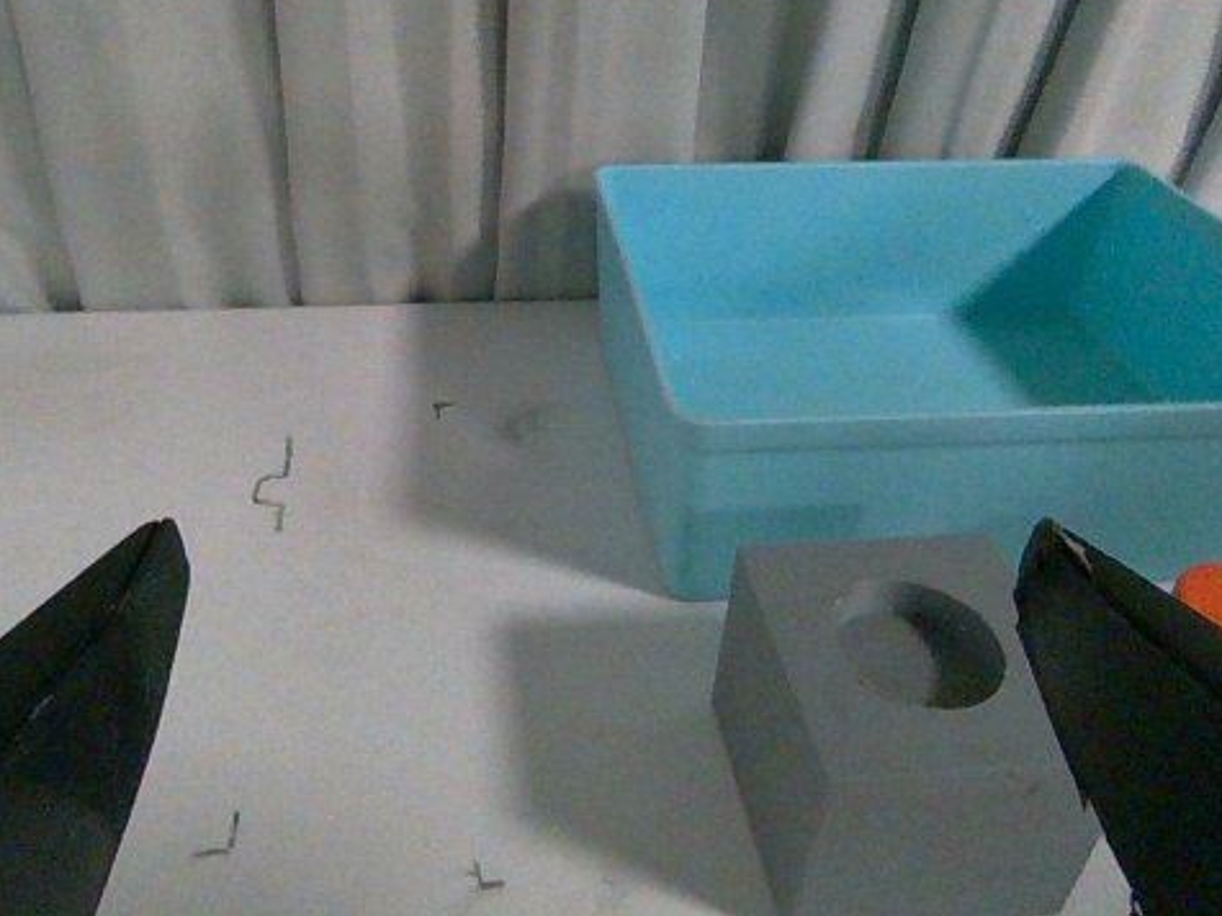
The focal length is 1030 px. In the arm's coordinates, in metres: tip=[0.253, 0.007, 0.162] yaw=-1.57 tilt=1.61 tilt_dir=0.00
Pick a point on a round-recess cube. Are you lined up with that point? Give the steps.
Round-recess cube: pixel (901, 768)
Spot straight below the gripper: below the picture
Error right in the picture: about 0.106 m
Error up in the picture: about 0.105 m
Picture right, in the arm's axes = (cos(yaw), sin(yaw)) = (cos(-1.57), sin(-1.57)) = (0.001, -1.000)
Picture up, in the arm's axes = (-sin(yaw), cos(yaw)) = (1.000, 0.001)
Move = error right * picture right + error up * picture up = 0.106 * (0.001, -1.000) + 0.105 * (1.000, 0.001) = (0.105, -0.106) m
New position = tip + move = (0.253, 0.007) + (0.105, -0.106) = (0.358, -0.099) m
Length of the move = sqrt(0.105^2 + (-0.106)^2) = 0.149 m
Lined up (within 0.02 m)? 0.149 >= 0.02, so no
